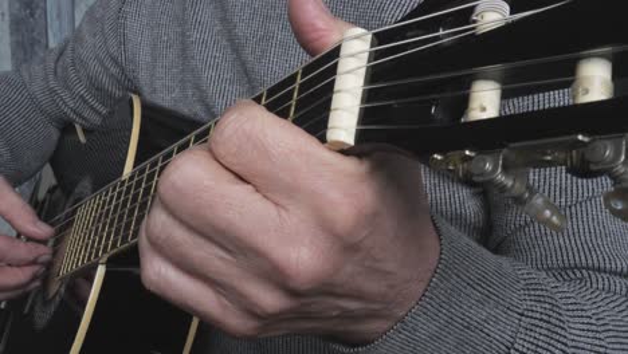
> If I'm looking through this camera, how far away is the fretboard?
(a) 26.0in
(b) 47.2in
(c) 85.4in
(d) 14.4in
a
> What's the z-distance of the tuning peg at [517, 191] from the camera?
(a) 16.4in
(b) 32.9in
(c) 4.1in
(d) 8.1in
a
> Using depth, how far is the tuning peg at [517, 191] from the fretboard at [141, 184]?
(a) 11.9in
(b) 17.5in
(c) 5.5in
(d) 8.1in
a
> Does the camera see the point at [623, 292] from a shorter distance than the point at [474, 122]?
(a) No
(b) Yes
a
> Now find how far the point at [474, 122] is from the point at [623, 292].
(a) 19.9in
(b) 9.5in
b
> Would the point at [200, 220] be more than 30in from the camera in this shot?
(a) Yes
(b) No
b
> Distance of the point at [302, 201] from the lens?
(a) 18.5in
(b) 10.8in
a
